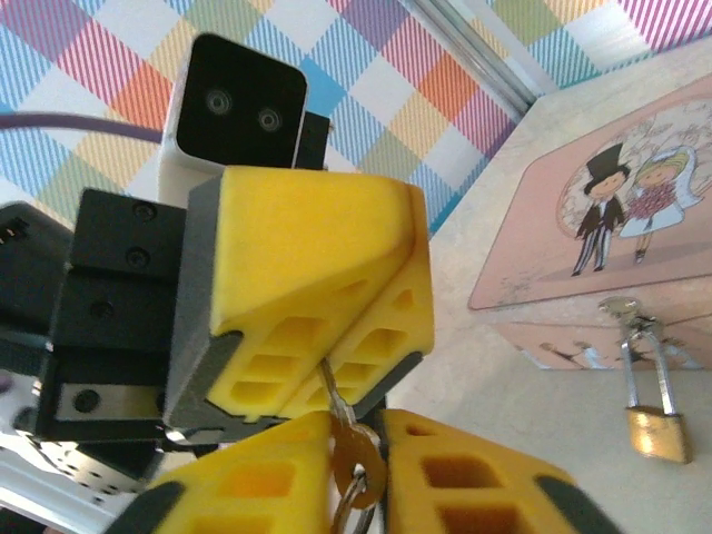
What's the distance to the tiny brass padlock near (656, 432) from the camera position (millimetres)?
It's 242 millimetres away.
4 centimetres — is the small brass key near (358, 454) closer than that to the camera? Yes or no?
No.
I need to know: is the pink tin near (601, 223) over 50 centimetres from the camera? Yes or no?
No.
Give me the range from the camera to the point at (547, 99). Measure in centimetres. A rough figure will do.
Close to 69 centimetres.
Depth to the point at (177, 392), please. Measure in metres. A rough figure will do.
I'd estimate 0.09 metres.
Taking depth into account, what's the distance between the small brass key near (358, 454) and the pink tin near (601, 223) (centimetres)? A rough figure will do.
Close to 27 centimetres.
